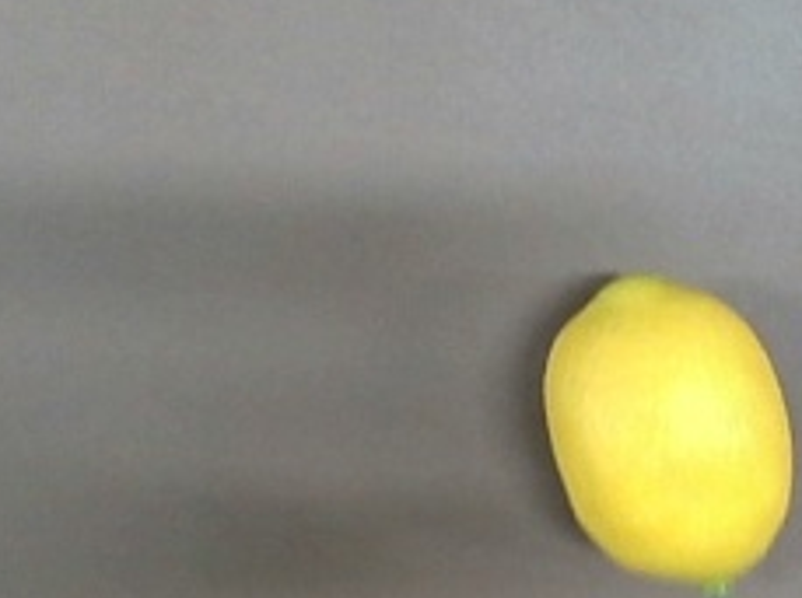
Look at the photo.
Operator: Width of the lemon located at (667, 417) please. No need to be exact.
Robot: approximately 0.06 metres
